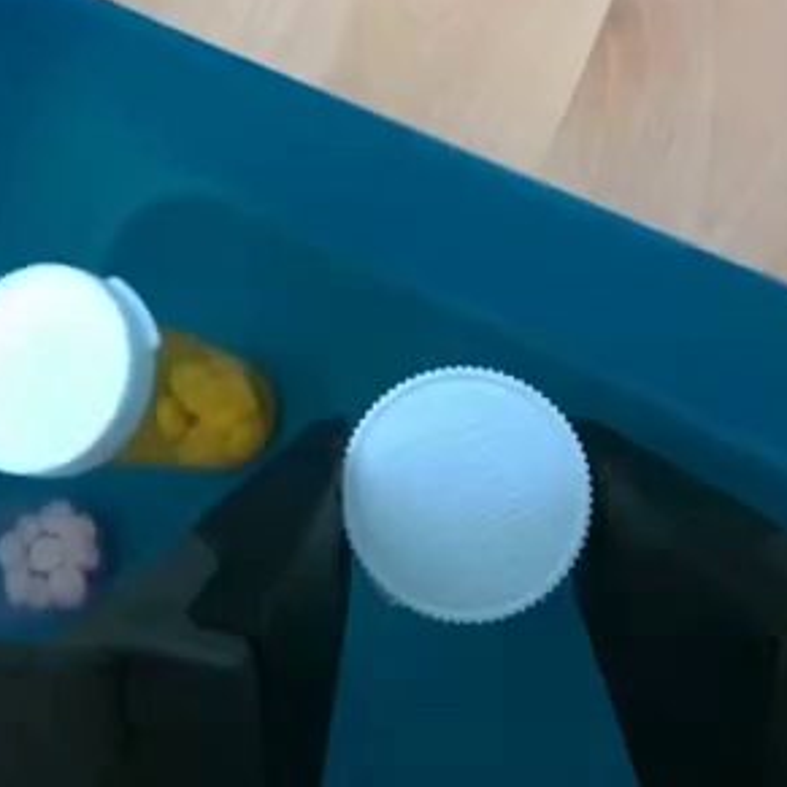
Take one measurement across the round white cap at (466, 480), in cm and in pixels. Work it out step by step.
Physical span ≈ 2.7 cm
Opposite edges: (466, 366), (466, 623)
Span in pixels = 623 - 366 = 257 px
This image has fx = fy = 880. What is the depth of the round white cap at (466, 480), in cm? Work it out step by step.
Depth = focal length · physical span / span in pixels = 880 · 2.7 / 257 = 9.2 cm
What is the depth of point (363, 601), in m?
0.153
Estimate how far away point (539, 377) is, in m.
0.154
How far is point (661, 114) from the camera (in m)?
0.159
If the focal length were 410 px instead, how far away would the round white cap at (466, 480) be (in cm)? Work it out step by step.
Depth = focal length · physical span / span in pixels = 410 · 2.7 / 257 = 4.3 cm
